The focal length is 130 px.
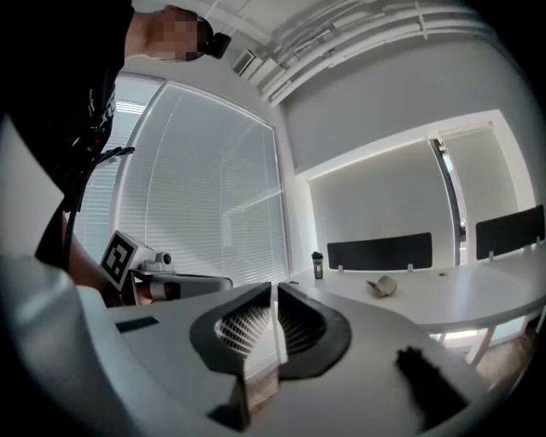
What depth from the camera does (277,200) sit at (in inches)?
46.91

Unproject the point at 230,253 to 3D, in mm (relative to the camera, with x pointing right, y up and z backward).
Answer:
(-293, -233, -809)

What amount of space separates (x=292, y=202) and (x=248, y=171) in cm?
52.5

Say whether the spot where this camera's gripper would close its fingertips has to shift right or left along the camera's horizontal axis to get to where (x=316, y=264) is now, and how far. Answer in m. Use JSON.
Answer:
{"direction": "right", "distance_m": 0.321}

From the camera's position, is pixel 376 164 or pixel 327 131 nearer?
pixel 376 164

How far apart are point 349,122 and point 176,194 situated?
1575 mm

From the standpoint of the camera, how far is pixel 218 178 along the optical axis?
843 millimetres

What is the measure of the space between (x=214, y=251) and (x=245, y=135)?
104.4 centimetres

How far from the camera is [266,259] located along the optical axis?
0.988 meters

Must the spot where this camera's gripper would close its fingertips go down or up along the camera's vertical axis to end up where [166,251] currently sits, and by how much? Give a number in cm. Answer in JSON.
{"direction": "down", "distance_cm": 12.8}

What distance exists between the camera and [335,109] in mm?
1085

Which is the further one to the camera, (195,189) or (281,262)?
(281,262)

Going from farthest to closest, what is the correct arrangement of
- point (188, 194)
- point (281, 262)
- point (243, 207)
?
point (281, 262) → point (243, 207) → point (188, 194)

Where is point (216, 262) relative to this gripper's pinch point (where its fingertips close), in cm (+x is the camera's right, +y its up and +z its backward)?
(-35.7, -22.4, -62.7)

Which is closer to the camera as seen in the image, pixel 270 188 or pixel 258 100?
pixel 270 188

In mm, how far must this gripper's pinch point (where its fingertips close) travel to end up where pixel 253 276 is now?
873

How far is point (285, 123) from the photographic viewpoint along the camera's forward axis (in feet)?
5.060

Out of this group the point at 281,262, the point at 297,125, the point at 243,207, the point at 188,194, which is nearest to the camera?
the point at 188,194

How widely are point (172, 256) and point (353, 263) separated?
1250 millimetres

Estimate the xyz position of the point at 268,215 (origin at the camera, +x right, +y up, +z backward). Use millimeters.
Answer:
(-57, 19, -1085)

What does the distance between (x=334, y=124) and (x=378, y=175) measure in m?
0.689

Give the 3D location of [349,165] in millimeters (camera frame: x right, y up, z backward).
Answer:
(751, 533, -1143)

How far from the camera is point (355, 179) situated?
1.103 m

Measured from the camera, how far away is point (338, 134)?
3.537ft

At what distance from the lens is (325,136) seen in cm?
117.9

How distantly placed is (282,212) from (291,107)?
165.1 cm

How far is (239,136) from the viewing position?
1.027 meters
